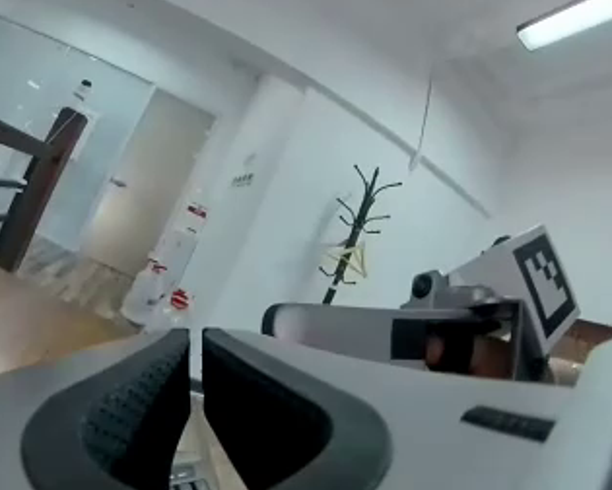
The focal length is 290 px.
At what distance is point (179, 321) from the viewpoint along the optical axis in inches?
69.60

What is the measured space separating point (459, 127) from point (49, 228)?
184.76 inches

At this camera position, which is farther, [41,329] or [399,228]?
[399,228]

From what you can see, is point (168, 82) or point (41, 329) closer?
point (41, 329)

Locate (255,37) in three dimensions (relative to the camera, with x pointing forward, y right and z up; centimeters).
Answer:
(189.6, -28.9, 156.7)

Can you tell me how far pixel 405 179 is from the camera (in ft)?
7.327

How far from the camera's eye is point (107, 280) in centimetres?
285.7

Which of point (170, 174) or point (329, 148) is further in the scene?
point (170, 174)

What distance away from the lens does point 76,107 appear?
1.219 m

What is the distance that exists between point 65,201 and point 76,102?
92.21 inches

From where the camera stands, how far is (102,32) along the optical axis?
245.9 cm

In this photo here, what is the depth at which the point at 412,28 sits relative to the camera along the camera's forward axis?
2.250m

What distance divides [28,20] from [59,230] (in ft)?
9.776

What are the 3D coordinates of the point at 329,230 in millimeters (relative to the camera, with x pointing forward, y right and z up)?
(2020, 155, 95)

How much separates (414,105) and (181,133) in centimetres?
263.3

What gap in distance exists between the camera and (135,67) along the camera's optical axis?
9.015 ft

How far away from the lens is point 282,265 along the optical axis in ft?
6.527

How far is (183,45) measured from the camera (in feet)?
9.365

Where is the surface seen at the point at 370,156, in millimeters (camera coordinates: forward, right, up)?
(2065, 463, 597)

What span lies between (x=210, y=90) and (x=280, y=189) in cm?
219.2

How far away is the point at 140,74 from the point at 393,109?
2915mm
